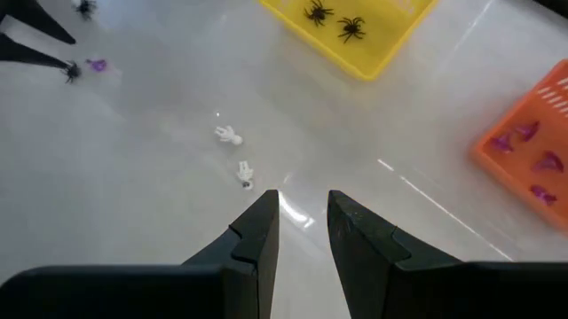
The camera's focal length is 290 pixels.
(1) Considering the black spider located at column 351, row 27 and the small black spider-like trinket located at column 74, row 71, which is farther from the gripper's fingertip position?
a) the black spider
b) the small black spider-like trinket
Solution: b) the small black spider-like trinket
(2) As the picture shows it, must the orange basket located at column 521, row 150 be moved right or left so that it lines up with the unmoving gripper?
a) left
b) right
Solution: a) left
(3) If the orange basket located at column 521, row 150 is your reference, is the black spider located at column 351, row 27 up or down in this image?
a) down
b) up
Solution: b) up
